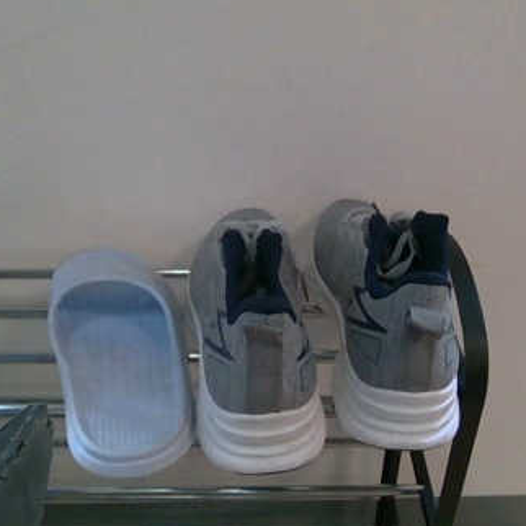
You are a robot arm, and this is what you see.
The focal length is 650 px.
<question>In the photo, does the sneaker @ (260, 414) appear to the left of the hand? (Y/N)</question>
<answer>Y</answer>
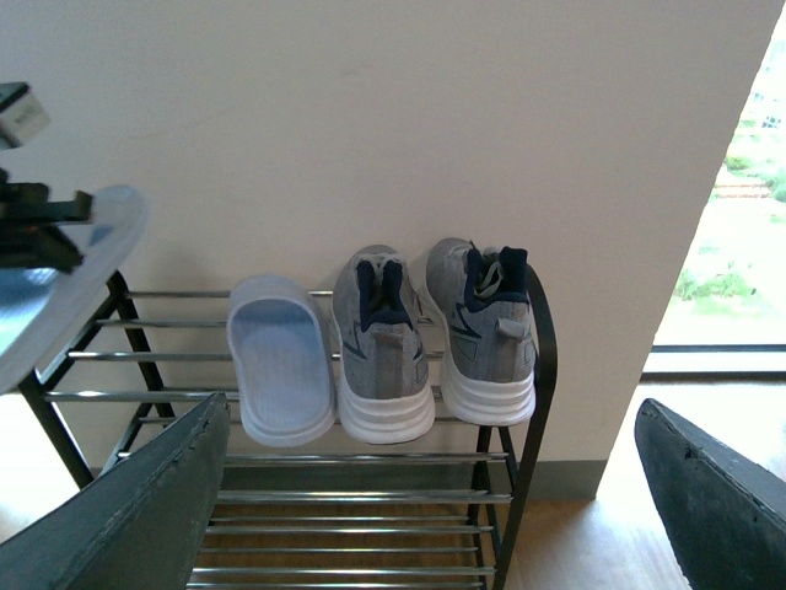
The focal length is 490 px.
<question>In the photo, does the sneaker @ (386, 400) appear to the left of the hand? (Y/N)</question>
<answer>Y</answer>
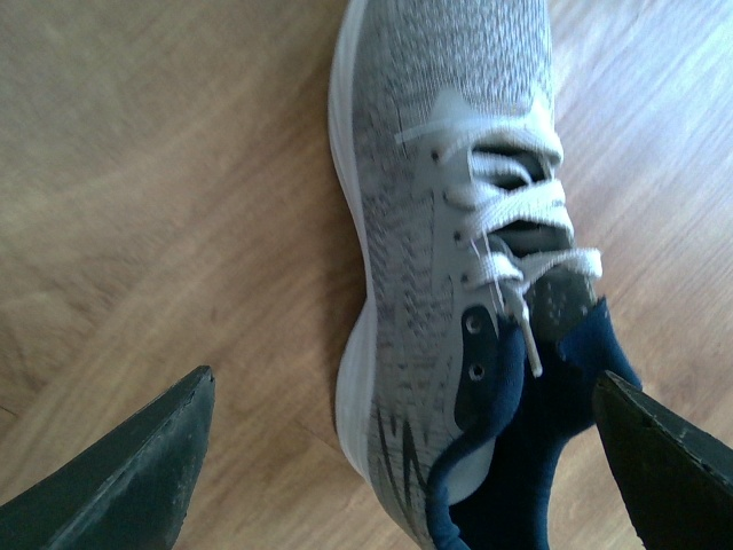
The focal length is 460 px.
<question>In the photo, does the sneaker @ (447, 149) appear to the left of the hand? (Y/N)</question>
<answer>N</answer>
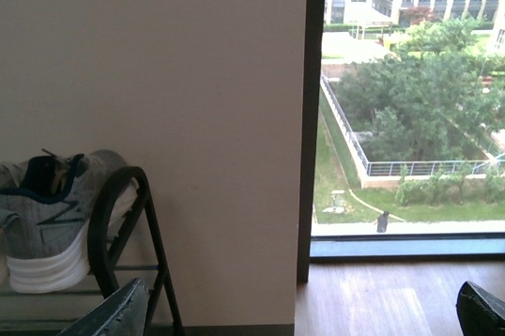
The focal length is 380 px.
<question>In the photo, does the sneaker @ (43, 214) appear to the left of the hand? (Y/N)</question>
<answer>Y</answer>
